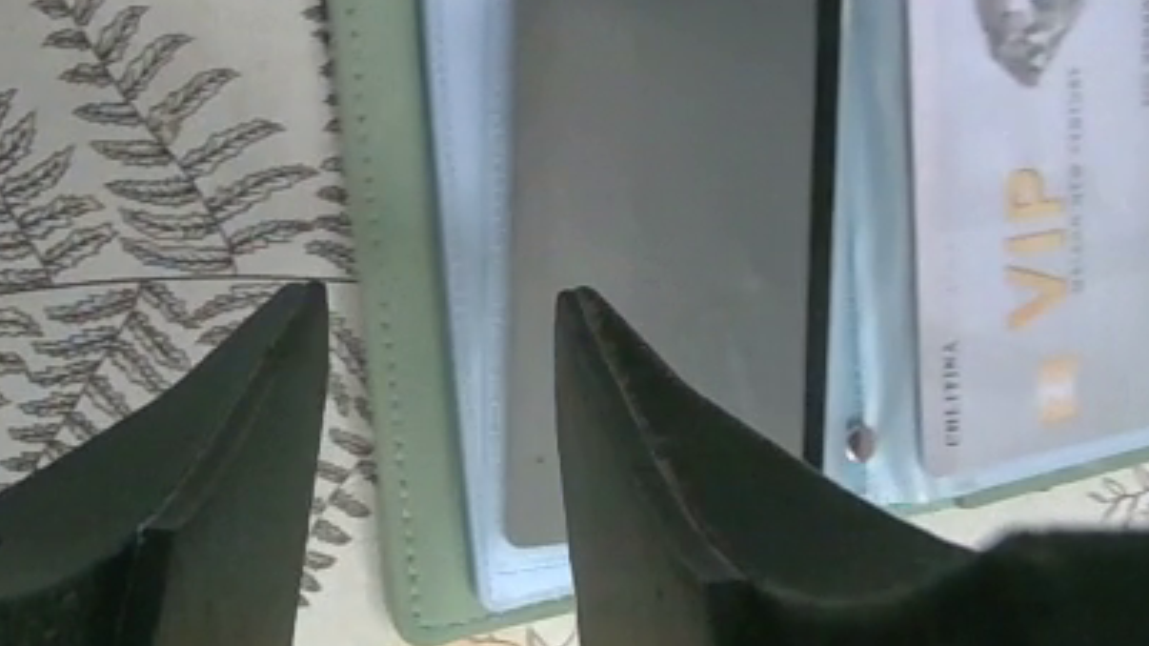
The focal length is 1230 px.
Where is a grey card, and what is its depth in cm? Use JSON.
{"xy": [670, 55], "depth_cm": 18.6}
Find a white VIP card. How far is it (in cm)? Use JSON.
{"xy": [1047, 27], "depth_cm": 20.0}
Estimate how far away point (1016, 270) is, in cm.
20.3
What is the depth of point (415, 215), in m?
0.17
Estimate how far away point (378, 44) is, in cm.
17.2
